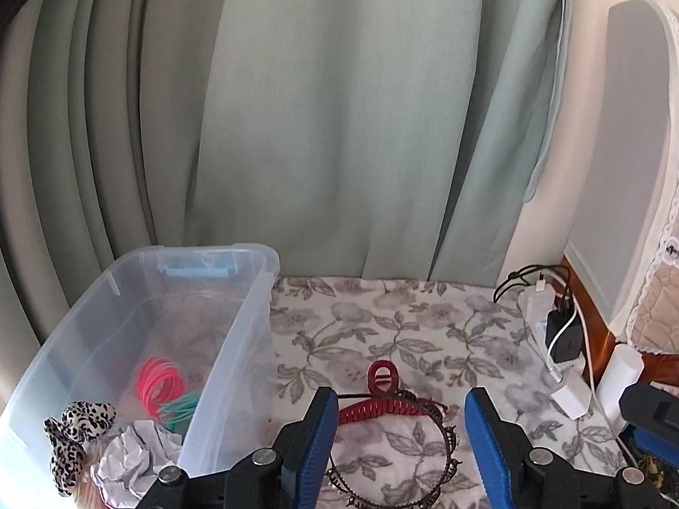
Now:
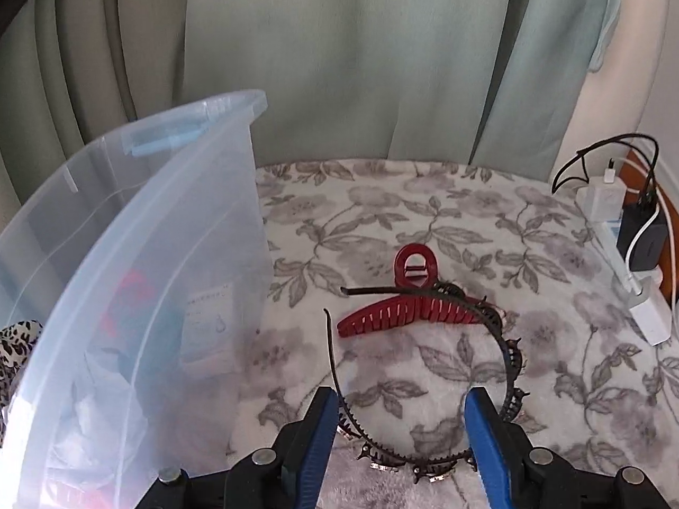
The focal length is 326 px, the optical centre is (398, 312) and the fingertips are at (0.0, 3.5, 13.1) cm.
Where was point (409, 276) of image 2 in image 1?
[378, 382]
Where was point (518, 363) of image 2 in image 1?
[454, 442]
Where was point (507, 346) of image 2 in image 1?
[445, 431]
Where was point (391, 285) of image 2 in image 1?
[365, 391]
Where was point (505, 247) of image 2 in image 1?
[452, 354]
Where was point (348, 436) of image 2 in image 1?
[339, 491]
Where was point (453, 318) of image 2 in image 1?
[409, 412]
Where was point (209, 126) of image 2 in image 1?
[235, 269]
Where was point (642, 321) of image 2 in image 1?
[562, 403]
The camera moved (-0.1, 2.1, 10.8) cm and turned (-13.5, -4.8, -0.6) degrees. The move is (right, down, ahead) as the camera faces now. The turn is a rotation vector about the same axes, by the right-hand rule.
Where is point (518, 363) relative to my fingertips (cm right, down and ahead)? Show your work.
Match in image 1: (454, 442)
Lens distortion: small
Corrected for the turn = (454, 442) rotated by (13.5, 4.8, 0.6) degrees = (477, 361)
Shift in x = 477 - 518 = -41 px
Pixels from centre = 477 - 398 = 79 px
Depth = (focal length · move right - pixels from centre · move ahead) / shift = (326 · (-0.1) - 79 · 10.8) / (-41) = (-32.6 - 853.2) / (-41) = -885.8 / (-41) = 21.6 cm
Right of the camera ≈ 8.5 cm
Down from the camera ≈ 3.6 cm
From the fingertips = (right, down, depth) - fingertips = (8.5, 3.6, 21.6) - (0.0, 3.5, 13.1) = (8.5, 0.1, 8.5) cm
Between the fingers? no
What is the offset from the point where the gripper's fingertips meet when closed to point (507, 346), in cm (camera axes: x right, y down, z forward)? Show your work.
Match in image 1: (445, 431)
Lens distortion: small
Corrected for the turn = (445, 431) rotated by (13.5, 4.8, 0.6) degrees = (469, 351)
Shift in x = 469 - 507 = -38 px
Pixels from centre = 469 - 398 = 71 px
Depth = (focal length · move right - pixels from centre · move ahead) / shift = (326 · (-0.1) - 71 · 10.8) / (-38) = (-32.6 - 766.8) / (-38) = -799.4 / (-38) = 21.0 cm
Right of the camera ≈ 7.4 cm
Down from the camera ≈ 2.4 cm
From the fingertips = (right, down, depth) - fingertips = (7.4, 2.4, 21.0) - (0.0, 3.5, 13.1) = (7.4, -1.1, 7.9) cm
Between the fingers? no
